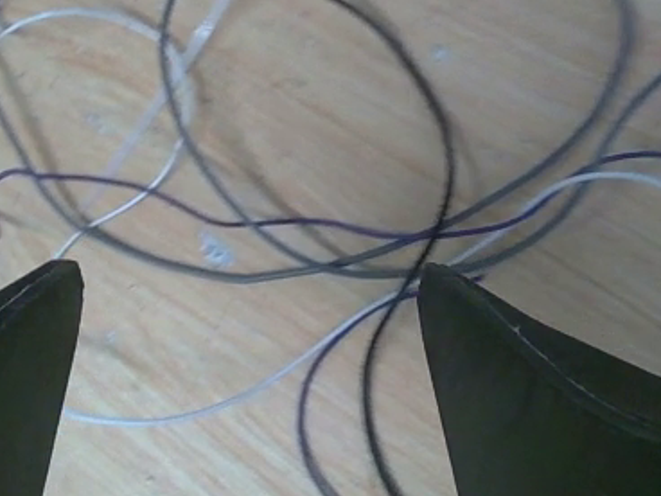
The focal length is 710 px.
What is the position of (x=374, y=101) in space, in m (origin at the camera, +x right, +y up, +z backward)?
(0.016, 0.052, -0.252)

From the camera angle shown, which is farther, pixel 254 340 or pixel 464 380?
pixel 254 340

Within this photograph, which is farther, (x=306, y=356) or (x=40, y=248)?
(x=40, y=248)

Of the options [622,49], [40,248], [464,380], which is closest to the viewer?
[464,380]

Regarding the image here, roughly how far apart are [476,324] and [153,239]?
172 millimetres

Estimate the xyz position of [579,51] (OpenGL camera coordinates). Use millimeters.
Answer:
(84, 67, -240)

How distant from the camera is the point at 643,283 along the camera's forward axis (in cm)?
23.0

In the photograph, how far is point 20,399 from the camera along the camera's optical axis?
0.358 ft

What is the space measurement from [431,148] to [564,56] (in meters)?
0.054

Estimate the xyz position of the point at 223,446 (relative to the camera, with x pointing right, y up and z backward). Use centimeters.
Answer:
(-3.8, -6.9, -24.9)

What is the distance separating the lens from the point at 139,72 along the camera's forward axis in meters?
0.270

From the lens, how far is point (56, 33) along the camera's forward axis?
279 millimetres

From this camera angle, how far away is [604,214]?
0.234m

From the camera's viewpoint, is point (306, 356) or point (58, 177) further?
point (58, 177)

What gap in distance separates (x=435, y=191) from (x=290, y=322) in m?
0.068

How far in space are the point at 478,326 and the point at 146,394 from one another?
0.172 m

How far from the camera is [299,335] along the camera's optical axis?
0.248 m

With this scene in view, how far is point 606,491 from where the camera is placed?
76mm

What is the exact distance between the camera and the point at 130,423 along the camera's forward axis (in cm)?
25.6

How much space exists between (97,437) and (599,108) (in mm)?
210

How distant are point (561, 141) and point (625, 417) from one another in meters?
0.177

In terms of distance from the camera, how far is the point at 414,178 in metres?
0.246

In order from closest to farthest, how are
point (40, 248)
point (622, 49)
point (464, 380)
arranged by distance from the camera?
point (464, 380) < point (622, 49) < point (40, 248)
